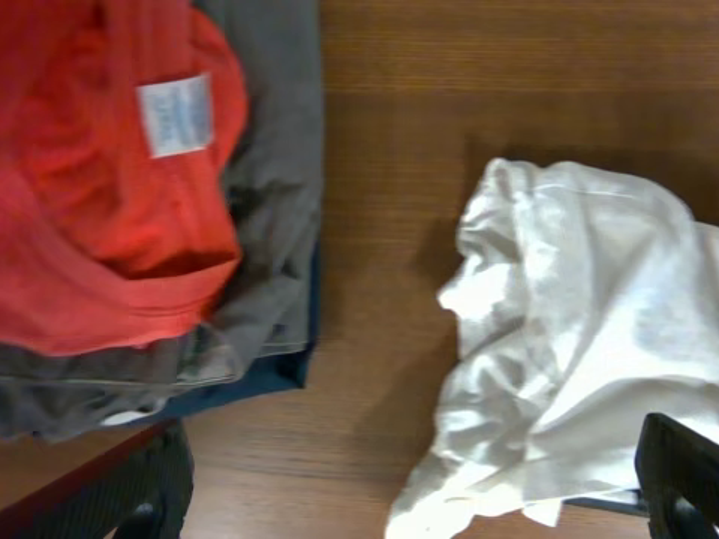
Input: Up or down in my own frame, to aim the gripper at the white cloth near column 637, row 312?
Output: Move down.
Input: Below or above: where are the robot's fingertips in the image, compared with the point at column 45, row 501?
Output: The robot's fingertips appear above the point at column 45, row 501 in the image.
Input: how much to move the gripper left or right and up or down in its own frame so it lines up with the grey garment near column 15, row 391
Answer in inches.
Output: You'd move 9.3 inches left and 4.6 inches down.
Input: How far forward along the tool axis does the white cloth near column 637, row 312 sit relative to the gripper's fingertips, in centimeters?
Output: 15.7 centimeters ahead.
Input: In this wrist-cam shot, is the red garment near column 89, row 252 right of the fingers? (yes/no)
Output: no
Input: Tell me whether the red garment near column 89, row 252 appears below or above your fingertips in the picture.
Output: The red garment near column 89, row 252 appears above the fingertips in the picture.
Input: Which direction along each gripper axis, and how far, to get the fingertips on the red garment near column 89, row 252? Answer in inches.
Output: Shift 6.3 inches left, 0.9 inches down and 5.6 inches forward.
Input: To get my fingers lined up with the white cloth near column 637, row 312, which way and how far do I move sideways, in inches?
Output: For the white cloth near column 637, row 312: 4.7 inches right.
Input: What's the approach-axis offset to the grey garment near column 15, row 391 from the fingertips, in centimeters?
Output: Roughly 15.1 centimeters.
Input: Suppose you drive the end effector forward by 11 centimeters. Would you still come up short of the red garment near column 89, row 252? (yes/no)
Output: yes
